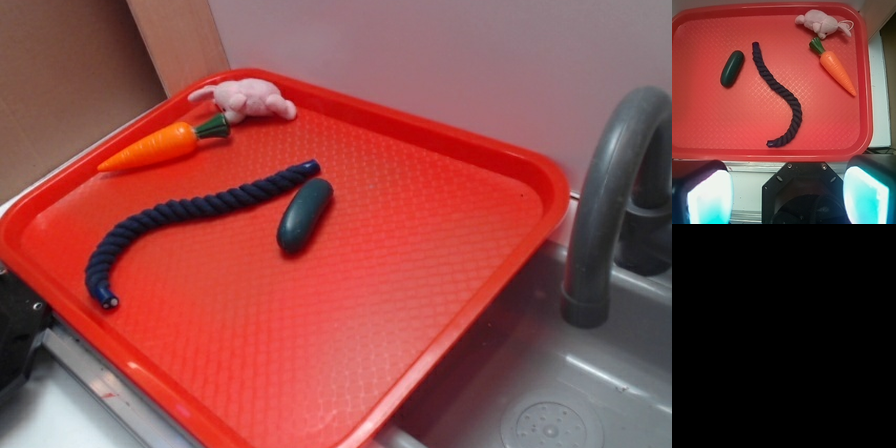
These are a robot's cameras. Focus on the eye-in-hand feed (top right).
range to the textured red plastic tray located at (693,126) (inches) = 12
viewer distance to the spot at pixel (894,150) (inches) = 11
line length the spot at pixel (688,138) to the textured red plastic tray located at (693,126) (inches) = 1
